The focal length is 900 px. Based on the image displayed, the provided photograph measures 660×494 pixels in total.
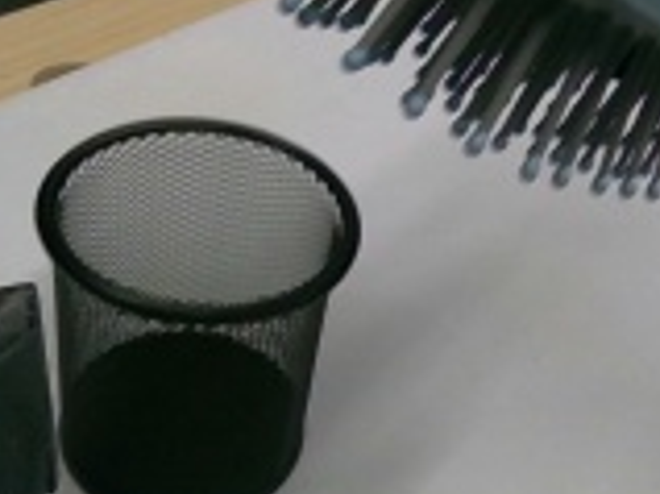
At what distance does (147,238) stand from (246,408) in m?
0.071

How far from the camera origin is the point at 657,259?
0.453 m

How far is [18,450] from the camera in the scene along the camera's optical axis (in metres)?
0.085

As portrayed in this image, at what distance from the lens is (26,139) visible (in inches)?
17.16

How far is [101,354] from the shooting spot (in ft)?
0.835

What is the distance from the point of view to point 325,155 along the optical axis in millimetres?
480

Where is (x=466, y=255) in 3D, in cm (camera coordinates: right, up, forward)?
(6.6, -0.4, 43.0)

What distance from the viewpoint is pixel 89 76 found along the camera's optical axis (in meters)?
0.485

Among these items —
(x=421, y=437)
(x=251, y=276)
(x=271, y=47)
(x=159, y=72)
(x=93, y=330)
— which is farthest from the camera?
(x=271, y=47)

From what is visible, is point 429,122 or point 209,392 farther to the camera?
point 429,122

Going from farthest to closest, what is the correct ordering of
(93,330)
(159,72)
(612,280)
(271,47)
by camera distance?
(271,47) > (159,72) > (612,280) > (93,330)

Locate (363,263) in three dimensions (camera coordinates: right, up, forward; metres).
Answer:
(0.016, -0.008, 0.414)

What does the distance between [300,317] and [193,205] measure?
0.070 m

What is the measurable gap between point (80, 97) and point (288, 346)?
0.850 ft

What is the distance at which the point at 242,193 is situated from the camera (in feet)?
0.987

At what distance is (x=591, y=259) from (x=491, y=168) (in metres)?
0.082

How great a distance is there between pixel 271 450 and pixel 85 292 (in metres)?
0.085

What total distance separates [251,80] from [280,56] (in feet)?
0.127

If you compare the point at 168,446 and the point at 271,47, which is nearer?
the point at 168,446

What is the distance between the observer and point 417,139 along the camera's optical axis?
50.5 centimetres

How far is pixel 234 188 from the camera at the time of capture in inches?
11.85

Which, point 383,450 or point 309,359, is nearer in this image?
point 309,359

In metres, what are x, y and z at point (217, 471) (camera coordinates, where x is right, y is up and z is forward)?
(-0.034, -0.069, 0.281)
